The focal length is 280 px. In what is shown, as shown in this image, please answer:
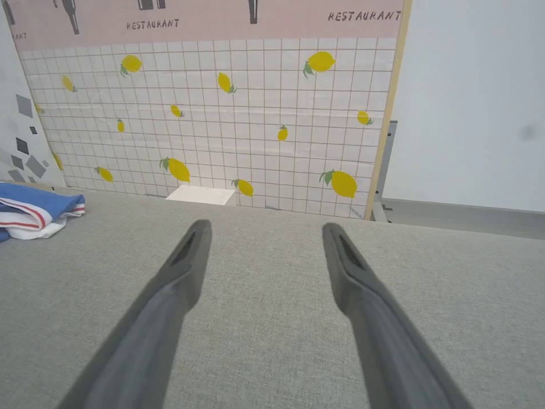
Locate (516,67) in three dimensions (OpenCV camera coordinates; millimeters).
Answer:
(672, -378, 779)

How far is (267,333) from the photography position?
243 mm

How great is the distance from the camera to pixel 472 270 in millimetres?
326

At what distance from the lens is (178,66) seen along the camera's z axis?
79.2cm

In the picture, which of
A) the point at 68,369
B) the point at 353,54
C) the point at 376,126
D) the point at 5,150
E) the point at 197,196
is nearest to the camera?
the point at 68,369

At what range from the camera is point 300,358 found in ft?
0.741

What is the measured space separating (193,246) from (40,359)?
0.767 ft

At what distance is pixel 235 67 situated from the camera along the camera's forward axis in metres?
0.763

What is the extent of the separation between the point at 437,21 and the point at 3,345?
107.1 centimetres

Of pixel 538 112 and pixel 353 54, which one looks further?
pixel 538 112

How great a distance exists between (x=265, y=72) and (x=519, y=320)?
72.0 cm

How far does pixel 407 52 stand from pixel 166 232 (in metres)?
0.835

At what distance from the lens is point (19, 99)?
95.1cm

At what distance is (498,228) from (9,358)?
4.131ft

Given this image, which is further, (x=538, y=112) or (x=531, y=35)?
(x=538, y=112)

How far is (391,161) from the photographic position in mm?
976

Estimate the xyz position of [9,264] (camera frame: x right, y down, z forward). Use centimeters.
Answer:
(-31.7, 7.3, 31.1)

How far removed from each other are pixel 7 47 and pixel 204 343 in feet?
4.058

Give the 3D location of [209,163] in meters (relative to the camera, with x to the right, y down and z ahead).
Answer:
(-0.210, -0.137, 0.925)

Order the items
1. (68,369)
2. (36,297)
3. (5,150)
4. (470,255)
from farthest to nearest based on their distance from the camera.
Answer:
1. (5,150)
2. (470,255)
3. (36,297)
4. (68,369)

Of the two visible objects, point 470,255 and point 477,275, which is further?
point 470,255

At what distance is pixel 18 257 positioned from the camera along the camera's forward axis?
1.064 feet

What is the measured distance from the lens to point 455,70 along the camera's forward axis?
2.672ft
